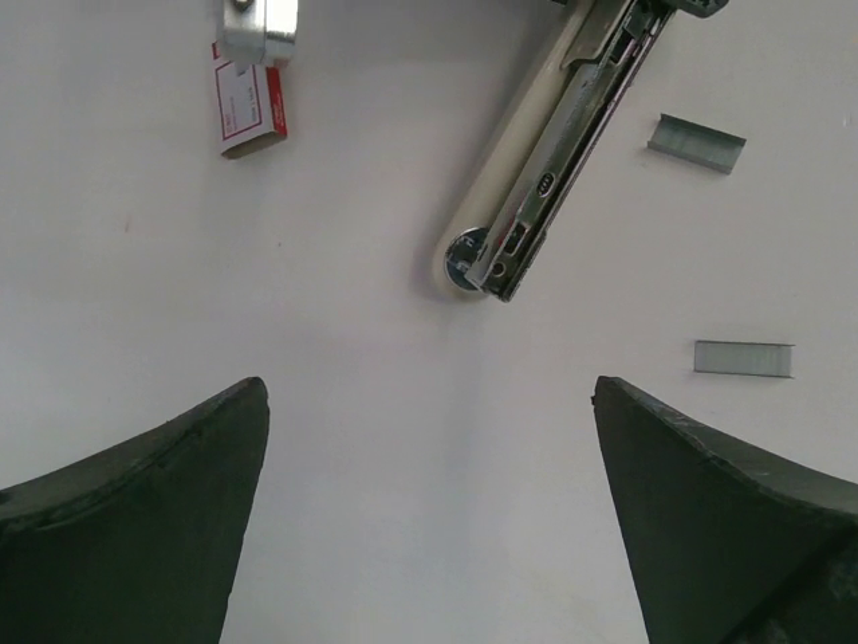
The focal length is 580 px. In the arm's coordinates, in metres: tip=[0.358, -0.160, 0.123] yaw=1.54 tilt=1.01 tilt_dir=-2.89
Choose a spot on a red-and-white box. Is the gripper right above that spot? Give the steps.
Red-and-white box: at (251, 99)
Spot straight below the gripper: (535, 382)
Gap right in the picture ≈ -0.145 m
Gap up in the picture ≈ 0.147 m
Picture right, in the arm's axes = (cos(yaw), sin(yaw)) = (cos(1.54), sin(1.54)) = (0.031, 1.000)
Picture up, in the arm's axes = (-sin(yaw), cos(yaw)) = (-1.000, 0.031)
Move = gap right * picture right + gap up * picture up = -0.145 * (0.031, 1.000) + 0.147 * (-1.000, 0.031) = (-0.151, -0.140) m
Target = tip + move = (0.358, -0.160) + (-0.151, -0.140) = (0.207, -0.300) m
Length of the move = sqrt((-0.151)^2 + (-0.140)^2) = 0.206 m
Lined up (within 0.02 m)? 0.206 >= 0.02, so no
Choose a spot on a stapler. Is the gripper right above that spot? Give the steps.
Stapler: at (610, 30)
Spot straight below the gripper: (535, 382)
Gap right in the picture ≈ 0.040 m
Gap up in the picture ≈ 0.126 m
Picture right, in the arm's axes = (cos(yaw), sin(yaw)) = (cos(1.54), sin(1.54)) = (0.031, 1.000)
Picture up, in the arm's axes = (-sin(yaw), cos(yaw)) = (-1.000, 0.031)
Move = gap right * picture right + gap up * picture up = 0.040 * (0.031, 1.000) + 0.126 * (-1.000, 0.031) = (-0.125, 0.044) m
Target = tip + move = (0.358, -0.160) + (-0.125, 0.044) = (0.233, -0.116) m
Length of the move = sqrt((-0.125)^2 + 0.044^2) = 0.133 m
Lined up (within 0.02 m)? 0.133 >= 0.02, so no
